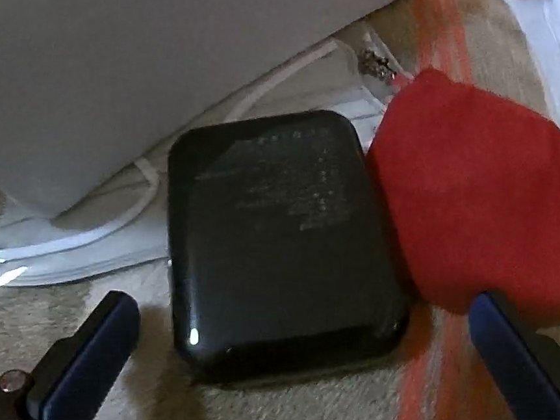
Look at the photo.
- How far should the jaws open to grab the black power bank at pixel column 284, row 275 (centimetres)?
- 6.2 centimetres.
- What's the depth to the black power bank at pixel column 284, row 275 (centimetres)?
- 10.4 centimetres.
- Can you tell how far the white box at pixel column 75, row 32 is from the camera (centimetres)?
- 9.4 centimetres.
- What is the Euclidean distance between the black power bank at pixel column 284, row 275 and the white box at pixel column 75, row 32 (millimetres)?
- 89 millimetres.
